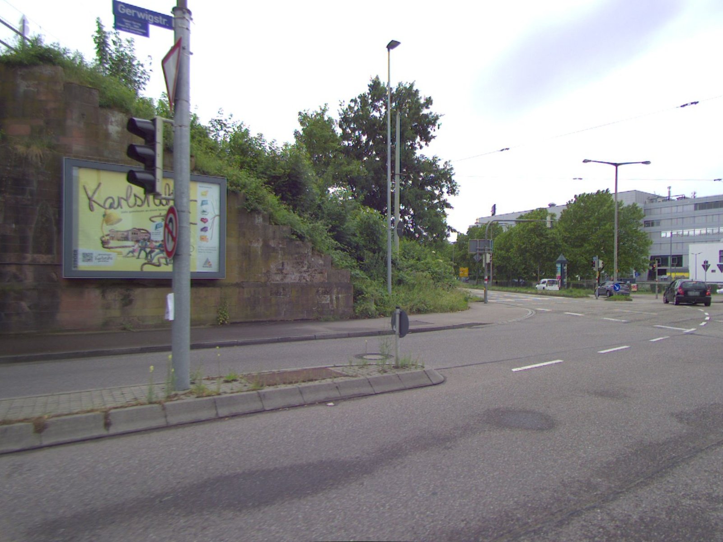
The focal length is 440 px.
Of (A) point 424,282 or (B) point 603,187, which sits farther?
(B) point 603,187

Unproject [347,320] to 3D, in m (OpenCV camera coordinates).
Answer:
(-0.44, 1.47, 13.84)

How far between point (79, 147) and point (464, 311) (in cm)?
1392

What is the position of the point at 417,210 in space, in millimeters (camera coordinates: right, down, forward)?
(5223, -5357, 41133)

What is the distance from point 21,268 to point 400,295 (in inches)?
464

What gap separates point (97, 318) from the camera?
1133 cm

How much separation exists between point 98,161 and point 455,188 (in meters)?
41.4

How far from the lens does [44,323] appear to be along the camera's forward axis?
10.7 m

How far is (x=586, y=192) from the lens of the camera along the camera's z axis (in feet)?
235

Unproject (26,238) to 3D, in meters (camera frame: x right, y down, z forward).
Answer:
(-7.94, -0.73, 10.61)

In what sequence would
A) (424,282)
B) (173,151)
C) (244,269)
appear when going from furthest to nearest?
(424,282) > (244,269) > (173,151)

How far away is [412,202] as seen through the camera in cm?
4063

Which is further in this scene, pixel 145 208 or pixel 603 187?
pixel 603 187

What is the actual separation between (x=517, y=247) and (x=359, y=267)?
62689 millimetres

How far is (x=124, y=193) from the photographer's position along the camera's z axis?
11.5 metres

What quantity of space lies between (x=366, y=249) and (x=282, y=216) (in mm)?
5533

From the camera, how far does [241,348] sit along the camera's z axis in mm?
9231

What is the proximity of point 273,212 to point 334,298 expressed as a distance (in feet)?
11.3

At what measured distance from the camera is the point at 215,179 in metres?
12.8

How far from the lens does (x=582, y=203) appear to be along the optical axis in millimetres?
71031

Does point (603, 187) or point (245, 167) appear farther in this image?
point (603, 187)

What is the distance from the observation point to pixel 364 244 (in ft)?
70.2

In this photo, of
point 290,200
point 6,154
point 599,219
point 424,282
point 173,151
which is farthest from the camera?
point 599,219
